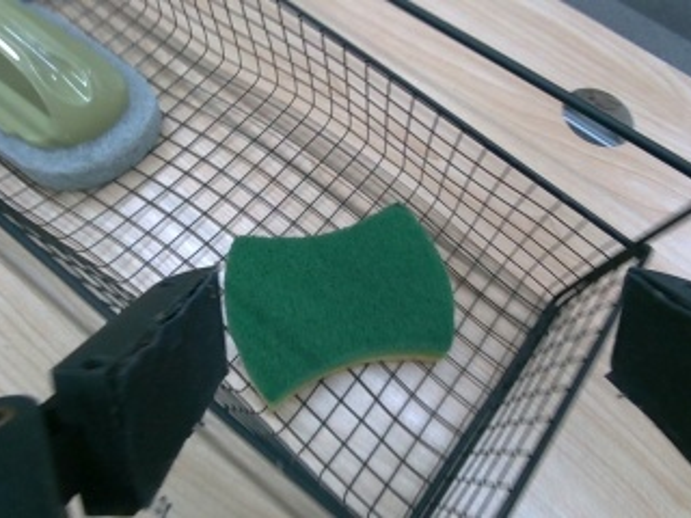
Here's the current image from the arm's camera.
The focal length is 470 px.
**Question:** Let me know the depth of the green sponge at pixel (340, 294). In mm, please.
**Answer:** The green sponge at pixel (340, 294) sits about 215 millimeters away.

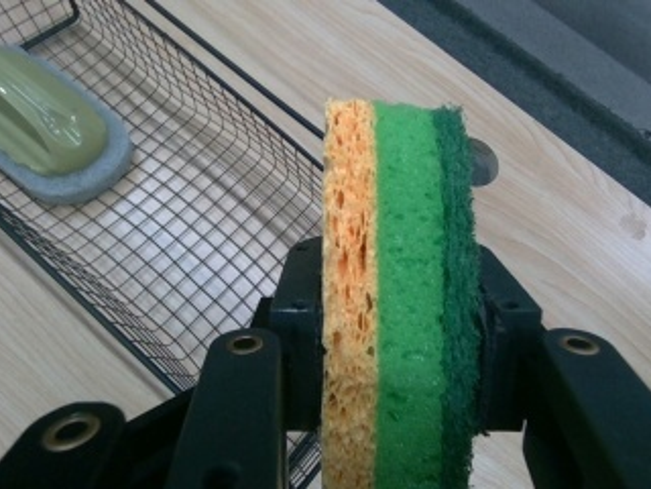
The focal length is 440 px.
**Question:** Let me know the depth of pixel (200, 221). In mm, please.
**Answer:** Pixel (200, 221) sits about 330 millimeters away.

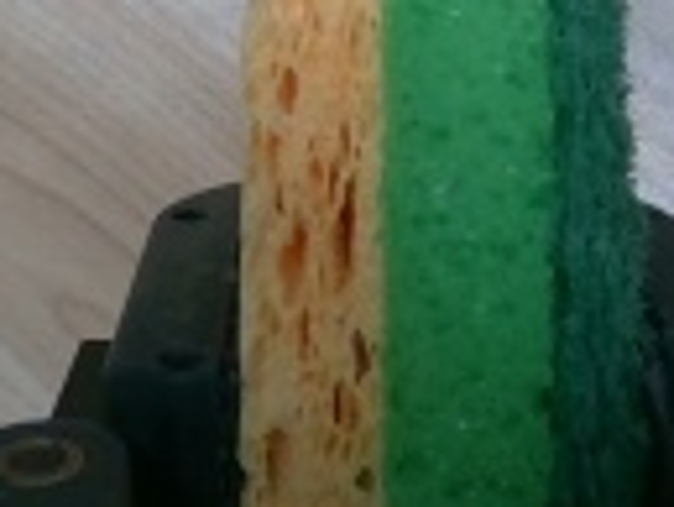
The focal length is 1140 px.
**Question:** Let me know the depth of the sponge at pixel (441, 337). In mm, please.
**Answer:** The sponge at pixel (441, 337) sits about 73 millimeters away.

